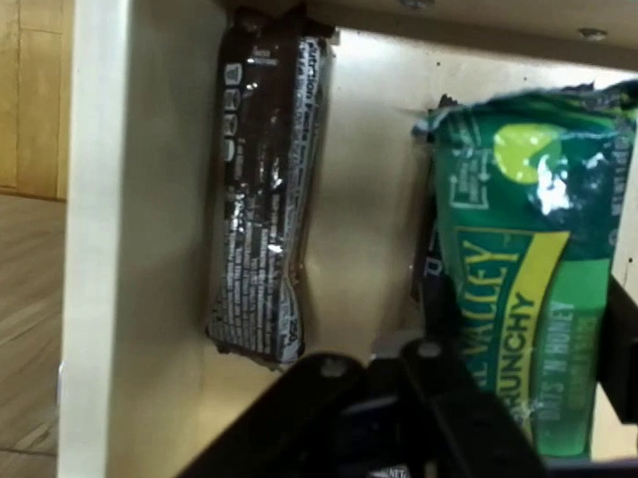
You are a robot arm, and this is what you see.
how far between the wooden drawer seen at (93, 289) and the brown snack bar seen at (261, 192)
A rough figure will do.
Between the wooden drawer seen at (93, 289) and the brown snack bar seen at (261, 192), the distance is 7cm.
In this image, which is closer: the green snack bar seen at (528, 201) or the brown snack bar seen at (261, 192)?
In the comparison between the green snack bar seen at (528, 201) and the brown snack bar seen at (261, 192), the closer to the camera is the green snack bar.
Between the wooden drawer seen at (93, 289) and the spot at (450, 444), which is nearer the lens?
Of the two, the spot at (450, 444) and the wooden drawer seen at (93, 289), the one nearest the camera is the spot at (450, 444).
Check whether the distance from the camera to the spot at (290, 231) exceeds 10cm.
yes
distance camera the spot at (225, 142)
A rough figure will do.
Along the camera's viewing axis, the spot at (225, 142) is 23cm out.
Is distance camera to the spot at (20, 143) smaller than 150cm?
yes
